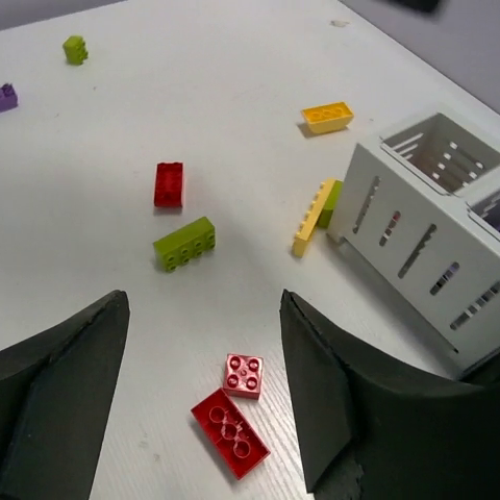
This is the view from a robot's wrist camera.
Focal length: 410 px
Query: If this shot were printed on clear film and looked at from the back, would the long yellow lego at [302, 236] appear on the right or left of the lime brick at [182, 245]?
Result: left
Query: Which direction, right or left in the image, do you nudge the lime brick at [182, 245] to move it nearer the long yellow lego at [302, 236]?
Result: right
